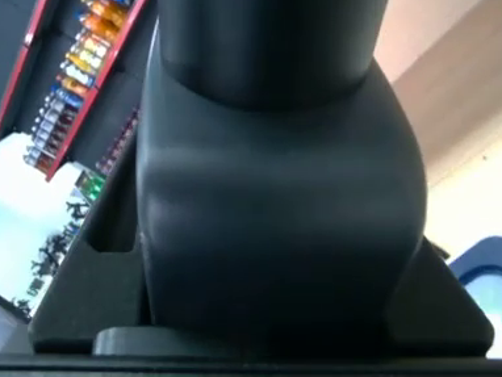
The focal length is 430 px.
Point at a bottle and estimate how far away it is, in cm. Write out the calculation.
Position in the image: (103, 28)
Edge pixels: (78, 13), (116, 36)
Span in the image = √((116 − 78)² + (36 − 13)²) = 44 px
Real span ≈ 19.6 cm
Depth = focal length × real span ÷ span in the image = 430 × 19.6 ÷ 44 = 191.5 cm
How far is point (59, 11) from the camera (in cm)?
210.4
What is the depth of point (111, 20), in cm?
200.4
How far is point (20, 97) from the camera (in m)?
2.38
